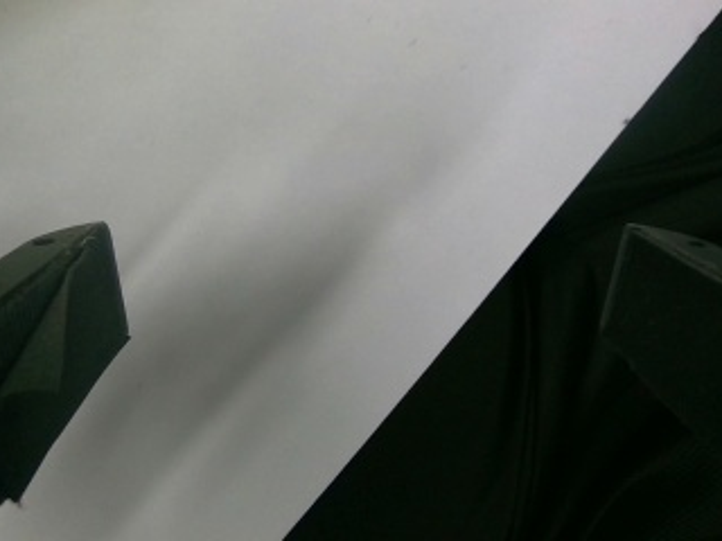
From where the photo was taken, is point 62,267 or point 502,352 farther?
point 502,352

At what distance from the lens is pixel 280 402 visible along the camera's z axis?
0.14m

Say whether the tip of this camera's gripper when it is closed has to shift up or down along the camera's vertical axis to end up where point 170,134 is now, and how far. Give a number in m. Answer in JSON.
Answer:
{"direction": "up", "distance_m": 0.028}

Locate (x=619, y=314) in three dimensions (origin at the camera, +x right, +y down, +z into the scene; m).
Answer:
(0.046, 0.008, 0.088)

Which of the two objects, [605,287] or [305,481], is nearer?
[305,481]

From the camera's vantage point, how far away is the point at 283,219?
12.8 cm

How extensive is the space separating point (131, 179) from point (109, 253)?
0.04 m

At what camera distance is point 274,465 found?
14.4 cm

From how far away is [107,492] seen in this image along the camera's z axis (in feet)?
0.42

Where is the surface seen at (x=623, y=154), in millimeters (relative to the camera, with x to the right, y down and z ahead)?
(132, -58, 249)

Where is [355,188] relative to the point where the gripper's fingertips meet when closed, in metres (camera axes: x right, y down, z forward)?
(-0.002, -0.018, 0.025)

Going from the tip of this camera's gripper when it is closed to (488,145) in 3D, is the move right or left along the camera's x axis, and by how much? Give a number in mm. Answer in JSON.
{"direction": "right", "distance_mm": 36}

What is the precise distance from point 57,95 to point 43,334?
65mm

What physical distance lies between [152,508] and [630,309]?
130 millimetres

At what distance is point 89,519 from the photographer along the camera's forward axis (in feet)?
0.42

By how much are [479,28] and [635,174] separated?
158mm

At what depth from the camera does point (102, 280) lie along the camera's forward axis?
0.256 ft

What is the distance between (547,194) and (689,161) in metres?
0.14

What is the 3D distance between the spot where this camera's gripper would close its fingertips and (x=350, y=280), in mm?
32

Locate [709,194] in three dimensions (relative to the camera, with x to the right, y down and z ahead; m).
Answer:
(0.175, -0.038, 0.251)

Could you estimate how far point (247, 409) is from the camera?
0.449ft

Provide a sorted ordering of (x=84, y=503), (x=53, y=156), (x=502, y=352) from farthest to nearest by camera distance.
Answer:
(x=502, y=352)
(x=84, y=503)
(x=53, y=156)

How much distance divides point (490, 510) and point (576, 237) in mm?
146

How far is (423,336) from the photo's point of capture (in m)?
0.15

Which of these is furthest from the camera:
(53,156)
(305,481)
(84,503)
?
(305,481)

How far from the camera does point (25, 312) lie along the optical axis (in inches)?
2.39
